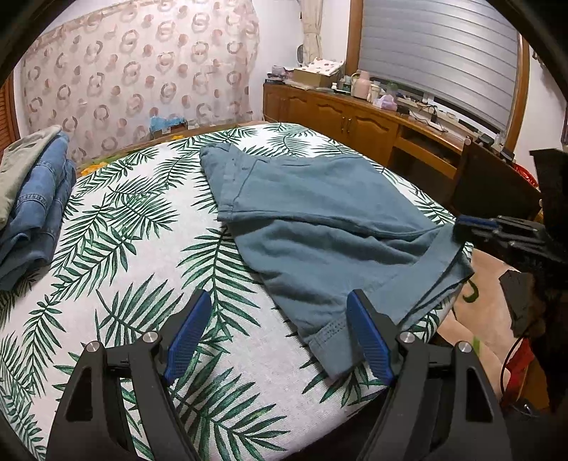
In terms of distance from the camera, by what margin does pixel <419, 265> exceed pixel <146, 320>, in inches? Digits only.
1.4
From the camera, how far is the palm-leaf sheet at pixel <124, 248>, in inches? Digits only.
7.2
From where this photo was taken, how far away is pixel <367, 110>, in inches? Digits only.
47.7
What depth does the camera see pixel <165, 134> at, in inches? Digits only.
60.7
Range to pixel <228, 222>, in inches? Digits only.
7.9
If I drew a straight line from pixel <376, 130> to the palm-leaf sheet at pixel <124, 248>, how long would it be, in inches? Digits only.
59.4
